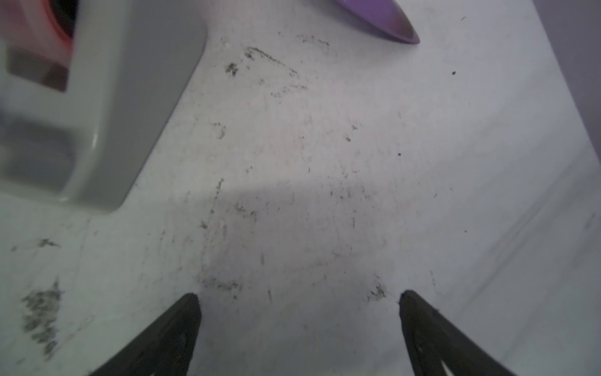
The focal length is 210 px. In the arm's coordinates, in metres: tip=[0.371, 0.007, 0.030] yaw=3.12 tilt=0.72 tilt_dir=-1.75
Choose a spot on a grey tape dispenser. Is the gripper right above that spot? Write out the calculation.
Grey tape dispenser: pixel (97, 113)
Where the gripper would land: (293, 297)
Offset right in the image ≈ -0.082 m
Offset up in the image ≈ 0.070 m
Image right, in the arm's axes = (cos(yaw), sin(yaw)) = (cos(3.12), sin(3.12)) = (-1.000, 0.022)
Image up, in the arm's axes = (-sin(yaw), cos(yaw)) = (-0.022, -1.000)
Move = offset right × image right + offset up × image up = -0.082 × (-1.000, 0.022) + 0.070 × (-0.022, -1.000) = (0.080, -0.072) m
New position = tip + move = (0.371, 0.007) + (0.080, -0.072) = (0.451, -0.065) m
Length of the move = √(0.080² + (-0.072)²) = 0.108 m
Lined up (within 0.02 m)? 0.108 ≥ 0.02, so no
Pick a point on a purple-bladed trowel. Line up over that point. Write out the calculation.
Purple-bladed trowel: pixel (384, 19)
Where the gripper would land: (293, 297)
Offset right in the image ≈ 0.056 m
Offset up in the image ≈ 0.158 m
Image right, in the arm's axes = (cos(yaw), sin(yaw)) = (cos(3.12), sin(3.12)) = (-1.000, 0.022)
Image up, in the arm's axes = (-sin(yaw), cos(yaw)) = (-0.022, -1.000)
Move = offset right × image right + offset up × image up = 0.056 × (-1.000, 0.022) + 0.158 × (-0.022, -1.000) = (-0.059, -0.157) m
New position = tip + move = (0.371, 0.007) + (-0.059, -0.157) = (0.312, -0.150) m
Length of the move = √((-0.059)² + (-0.157)²) = 0.168 m
Lined up to begin with (within 0.02 m)? 0.168 ≥ 0.02, so no
